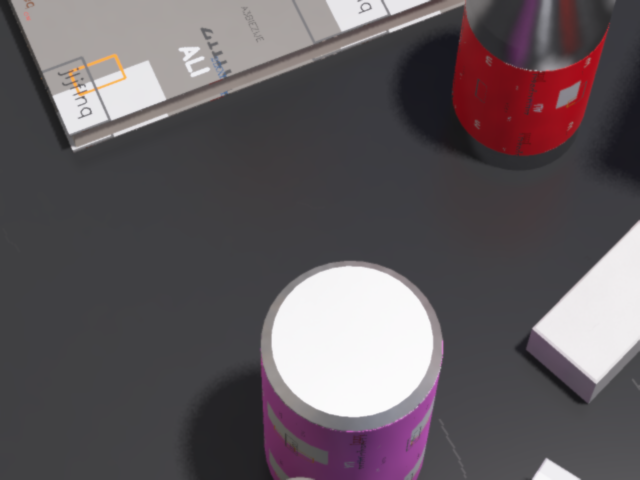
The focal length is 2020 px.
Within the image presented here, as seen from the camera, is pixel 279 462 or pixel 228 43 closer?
pixel 279 462

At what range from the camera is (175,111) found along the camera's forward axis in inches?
35.50

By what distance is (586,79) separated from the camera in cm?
83.6

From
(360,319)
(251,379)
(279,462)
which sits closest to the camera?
(360,319)

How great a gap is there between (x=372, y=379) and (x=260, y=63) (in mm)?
219

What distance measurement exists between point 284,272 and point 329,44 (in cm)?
11.0

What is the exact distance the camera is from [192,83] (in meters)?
0.890

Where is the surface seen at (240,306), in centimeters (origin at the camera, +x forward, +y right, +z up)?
(86.5, -3.4, -2.8)

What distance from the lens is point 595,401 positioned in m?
0.849

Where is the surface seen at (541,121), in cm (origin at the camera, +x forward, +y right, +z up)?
(85.1, 9.3, 5.0)

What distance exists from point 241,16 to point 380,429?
0.254m

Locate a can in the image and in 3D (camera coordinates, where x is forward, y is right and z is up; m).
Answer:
(349,375), at (0.723, 0.011, -0.048)

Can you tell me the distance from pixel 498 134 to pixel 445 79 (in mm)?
56

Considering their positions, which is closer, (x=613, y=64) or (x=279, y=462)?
(x=279, y=462)

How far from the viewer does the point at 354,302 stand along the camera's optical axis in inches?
28.90

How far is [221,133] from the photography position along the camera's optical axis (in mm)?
899

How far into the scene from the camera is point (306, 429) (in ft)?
2.395

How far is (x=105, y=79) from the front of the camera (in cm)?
89.0
